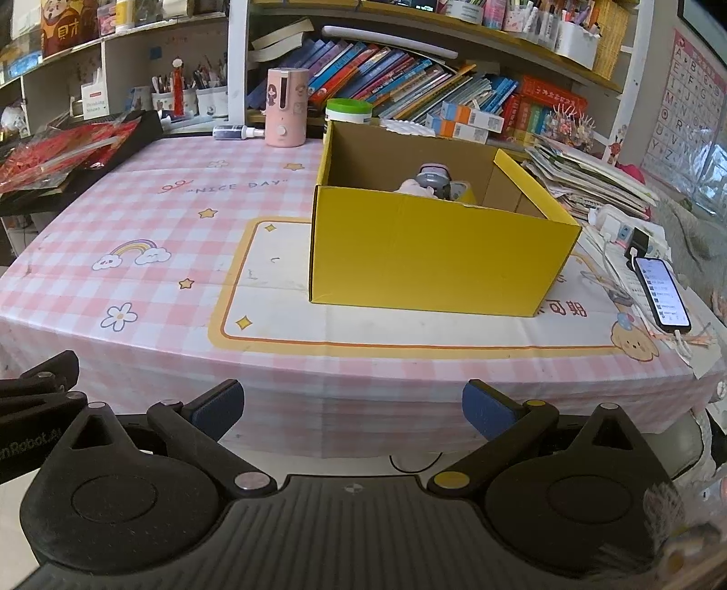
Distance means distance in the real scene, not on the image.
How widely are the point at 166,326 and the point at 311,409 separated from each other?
14.8cm

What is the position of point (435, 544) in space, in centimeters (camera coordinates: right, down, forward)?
(1.3, 3.7, 4.1)

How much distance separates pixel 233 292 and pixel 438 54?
700mm

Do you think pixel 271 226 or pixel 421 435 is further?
pixel 271 226

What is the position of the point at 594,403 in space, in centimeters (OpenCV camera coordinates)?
(27.8, 11.6, 30.3)

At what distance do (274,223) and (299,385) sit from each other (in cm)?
22.3

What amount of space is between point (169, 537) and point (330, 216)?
23.4 centimetres

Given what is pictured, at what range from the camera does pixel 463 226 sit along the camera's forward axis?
9.97 inches

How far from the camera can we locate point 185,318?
280mm

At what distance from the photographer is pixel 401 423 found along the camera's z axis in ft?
0.944

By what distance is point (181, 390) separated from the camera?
0.273m

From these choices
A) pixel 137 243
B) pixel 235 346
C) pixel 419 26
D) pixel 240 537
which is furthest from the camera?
pixel 419 26

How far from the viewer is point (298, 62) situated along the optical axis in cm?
63.3

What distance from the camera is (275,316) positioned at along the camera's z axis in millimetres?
296

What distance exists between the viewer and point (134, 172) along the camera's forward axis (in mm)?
506

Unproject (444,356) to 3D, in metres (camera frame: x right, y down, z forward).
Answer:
(0.081, 0.047, 0.285)

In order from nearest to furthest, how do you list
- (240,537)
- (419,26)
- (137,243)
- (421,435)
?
(240,537)
(421,435)
(137,243)
(419,26)

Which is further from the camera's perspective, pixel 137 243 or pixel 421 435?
pixel 137 243

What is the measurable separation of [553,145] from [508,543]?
2.415 ft

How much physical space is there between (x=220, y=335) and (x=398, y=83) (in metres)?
0.696

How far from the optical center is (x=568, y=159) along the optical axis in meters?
0.522

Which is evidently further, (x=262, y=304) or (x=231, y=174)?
(x=231, y=174)

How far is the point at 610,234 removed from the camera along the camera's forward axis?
19.49 inches
